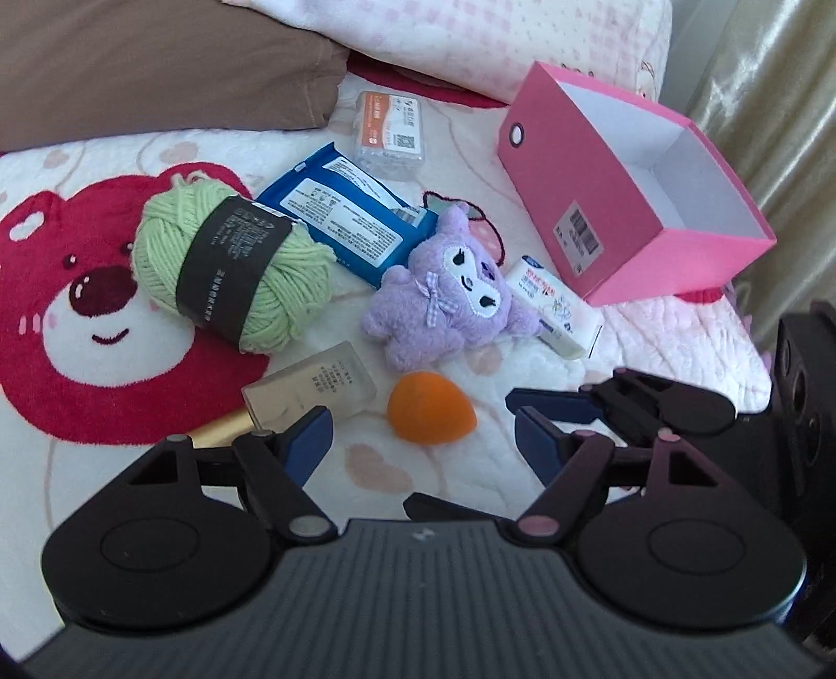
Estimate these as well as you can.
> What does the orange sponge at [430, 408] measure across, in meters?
0.050 m
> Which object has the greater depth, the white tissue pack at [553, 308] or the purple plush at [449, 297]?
the white tissue pack
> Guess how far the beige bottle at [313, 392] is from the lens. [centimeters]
18.7 cm
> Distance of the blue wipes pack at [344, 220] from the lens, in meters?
0.251 m
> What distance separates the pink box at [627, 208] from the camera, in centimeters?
23.2 cm
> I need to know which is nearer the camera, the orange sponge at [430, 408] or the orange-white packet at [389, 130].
the orange sponge
